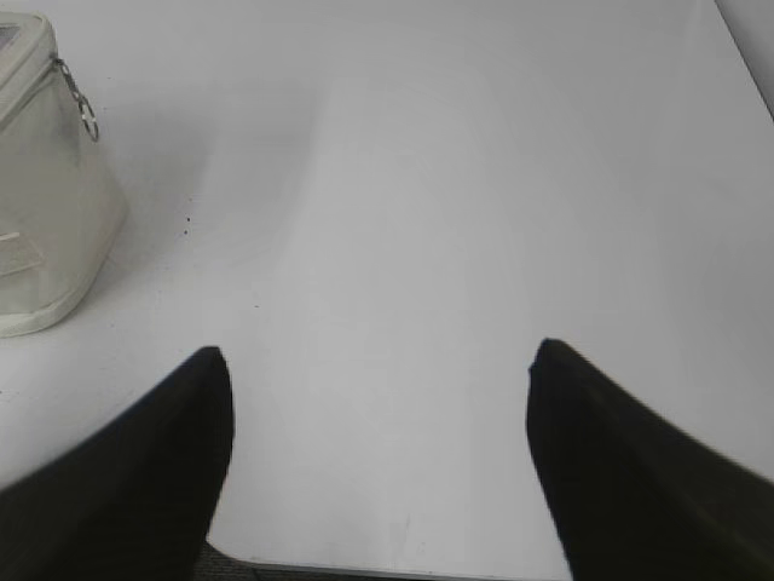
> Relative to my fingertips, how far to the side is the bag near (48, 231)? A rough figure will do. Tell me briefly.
19 centimeters to the left.
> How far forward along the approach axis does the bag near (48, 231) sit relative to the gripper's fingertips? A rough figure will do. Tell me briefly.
22 centimeters.
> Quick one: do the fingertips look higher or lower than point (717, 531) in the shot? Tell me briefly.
The fingertips are higher in the shot.
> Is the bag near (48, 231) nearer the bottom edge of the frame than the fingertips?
No.
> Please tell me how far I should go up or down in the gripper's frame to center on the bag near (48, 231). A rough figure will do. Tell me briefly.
It's 5 centimeters down in the gripper's frame.
